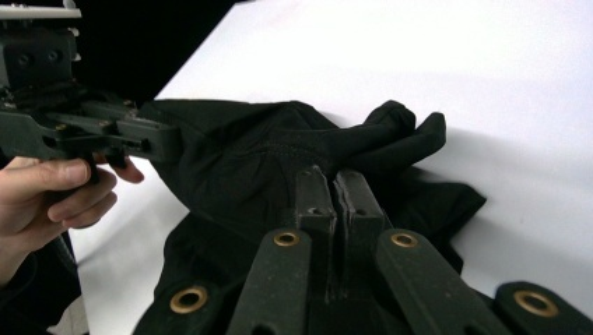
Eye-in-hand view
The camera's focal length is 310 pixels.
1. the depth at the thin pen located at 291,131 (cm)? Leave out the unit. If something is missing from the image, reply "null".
null
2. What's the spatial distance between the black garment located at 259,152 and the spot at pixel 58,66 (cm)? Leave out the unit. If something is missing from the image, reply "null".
16.6
